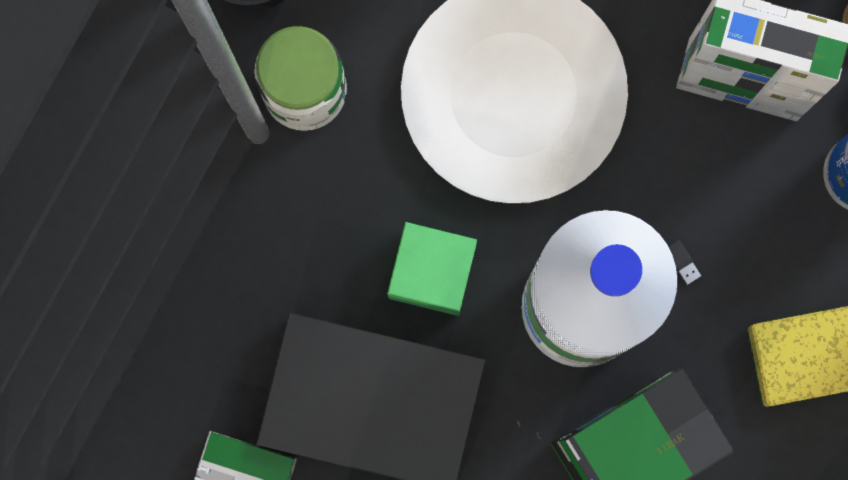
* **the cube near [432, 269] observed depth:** 158 cm
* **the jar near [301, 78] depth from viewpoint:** 155 cm
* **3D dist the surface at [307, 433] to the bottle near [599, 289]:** 33 cm
